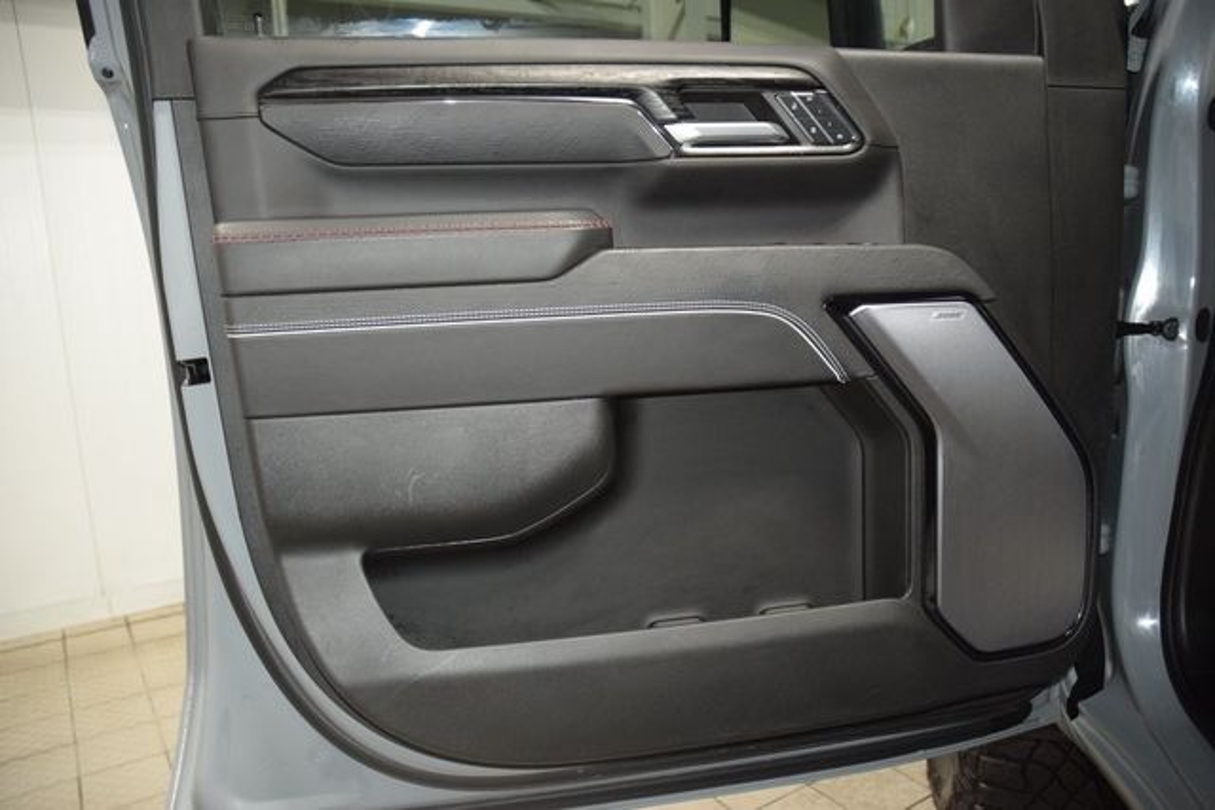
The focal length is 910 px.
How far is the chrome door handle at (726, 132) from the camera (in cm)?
102.5
